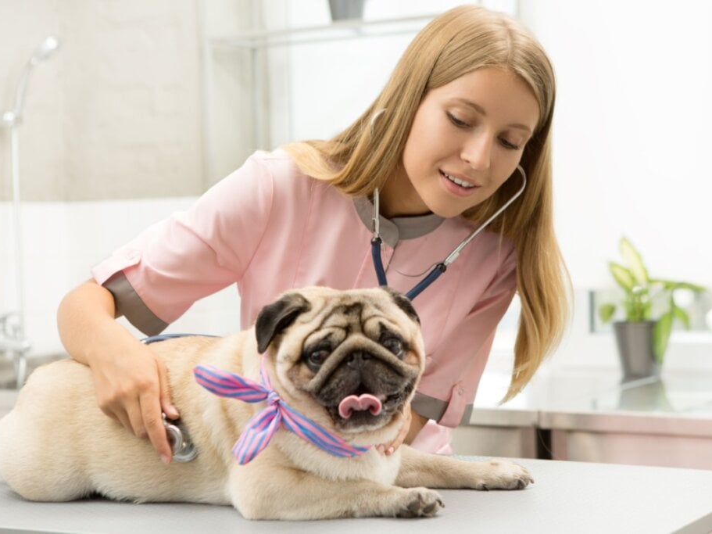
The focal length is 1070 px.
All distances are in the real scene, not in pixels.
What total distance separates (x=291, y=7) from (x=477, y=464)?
7.76 ft

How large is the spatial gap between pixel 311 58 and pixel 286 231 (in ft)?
6.35

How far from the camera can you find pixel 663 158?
9.36 feet

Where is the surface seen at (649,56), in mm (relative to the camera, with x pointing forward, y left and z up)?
(2874, -792, 567)

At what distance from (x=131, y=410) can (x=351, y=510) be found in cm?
28

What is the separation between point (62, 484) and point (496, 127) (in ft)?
2.27

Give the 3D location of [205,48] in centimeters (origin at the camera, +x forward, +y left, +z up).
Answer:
(341, 48, 70)

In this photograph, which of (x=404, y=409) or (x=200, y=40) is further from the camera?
(x=200, y=40)

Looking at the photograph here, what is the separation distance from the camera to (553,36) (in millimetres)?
2983

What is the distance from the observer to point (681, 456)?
2.29 metres

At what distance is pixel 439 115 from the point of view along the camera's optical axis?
143 centimetres

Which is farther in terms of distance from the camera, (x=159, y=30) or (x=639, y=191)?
(x=159, y=30)

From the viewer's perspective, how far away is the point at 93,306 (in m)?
1.40

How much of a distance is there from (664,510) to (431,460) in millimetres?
304

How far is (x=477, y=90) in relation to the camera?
1382mm

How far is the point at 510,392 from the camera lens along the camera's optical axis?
166 centimetres

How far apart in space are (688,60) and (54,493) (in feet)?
7.07

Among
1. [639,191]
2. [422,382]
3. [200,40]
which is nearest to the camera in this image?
[422,382]

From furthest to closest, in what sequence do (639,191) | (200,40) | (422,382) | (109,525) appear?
(200,40), (639,191), (422,382), (109,525)

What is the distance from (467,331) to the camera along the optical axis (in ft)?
5.54

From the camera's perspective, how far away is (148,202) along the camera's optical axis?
3484 mm

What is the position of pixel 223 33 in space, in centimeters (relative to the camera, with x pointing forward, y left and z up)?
(342, 42, 75)

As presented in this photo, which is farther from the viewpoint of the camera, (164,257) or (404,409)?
(164,257)
